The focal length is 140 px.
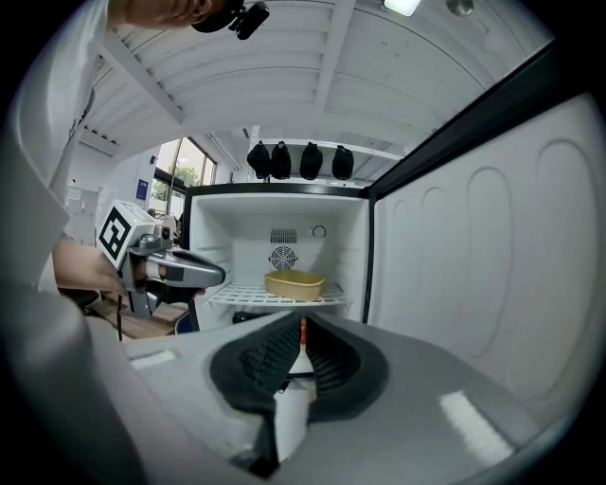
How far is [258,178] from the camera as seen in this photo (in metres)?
0.937

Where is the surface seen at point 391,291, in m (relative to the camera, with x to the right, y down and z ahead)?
(0.142, 0.081, 0.203)

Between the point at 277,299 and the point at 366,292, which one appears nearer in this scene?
the point at 366,292

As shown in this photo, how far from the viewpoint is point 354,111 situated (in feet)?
5.025

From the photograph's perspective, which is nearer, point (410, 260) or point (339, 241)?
point (410, 260)

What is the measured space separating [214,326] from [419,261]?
46.6 cm

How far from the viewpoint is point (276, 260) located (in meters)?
0.483

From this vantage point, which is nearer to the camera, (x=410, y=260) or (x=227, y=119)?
(x=410, y=260)

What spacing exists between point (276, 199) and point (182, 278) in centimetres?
22.4

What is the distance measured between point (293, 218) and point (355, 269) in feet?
0.877

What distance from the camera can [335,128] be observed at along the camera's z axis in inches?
62.99

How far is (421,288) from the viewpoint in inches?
5.64

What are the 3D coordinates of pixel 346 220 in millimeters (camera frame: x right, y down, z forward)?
(117, -58, 386)

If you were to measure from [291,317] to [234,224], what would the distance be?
0.439 meters

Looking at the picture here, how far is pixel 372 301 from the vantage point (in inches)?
9.07

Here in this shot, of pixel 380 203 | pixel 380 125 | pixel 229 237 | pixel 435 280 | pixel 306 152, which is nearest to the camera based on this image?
pixel 435 280

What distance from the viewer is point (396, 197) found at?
0.196m

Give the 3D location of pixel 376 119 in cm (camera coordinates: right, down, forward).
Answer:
(105.9, -177.2, 158.1)

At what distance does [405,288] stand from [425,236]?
8.0 centimetres

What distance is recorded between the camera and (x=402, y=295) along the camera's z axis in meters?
0.178

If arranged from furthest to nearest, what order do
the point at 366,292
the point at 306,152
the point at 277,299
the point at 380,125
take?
the point at 380,125 > the point at 306,152 > the point at 277,299 > the point at 366,292

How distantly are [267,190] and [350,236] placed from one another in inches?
9.05

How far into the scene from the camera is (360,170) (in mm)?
1329
